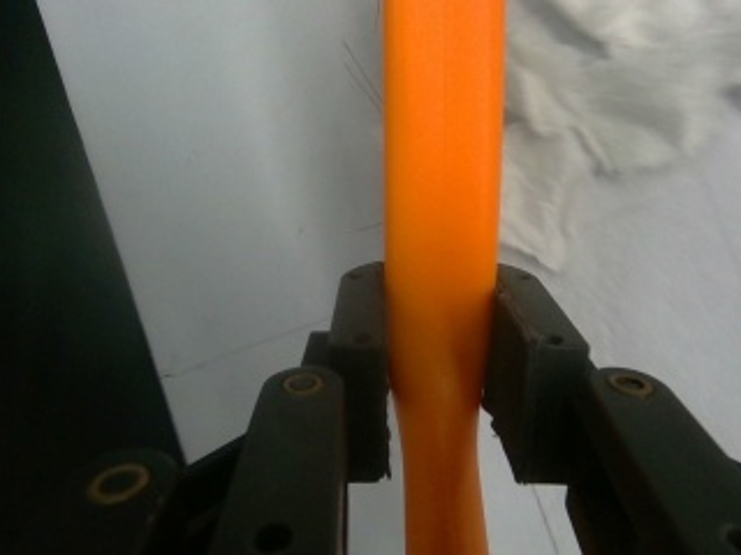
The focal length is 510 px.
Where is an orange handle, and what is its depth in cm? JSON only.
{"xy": [443, 33], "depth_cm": 8.3}
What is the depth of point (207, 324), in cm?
17.3
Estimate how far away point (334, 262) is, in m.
0.173
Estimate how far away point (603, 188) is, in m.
0.173
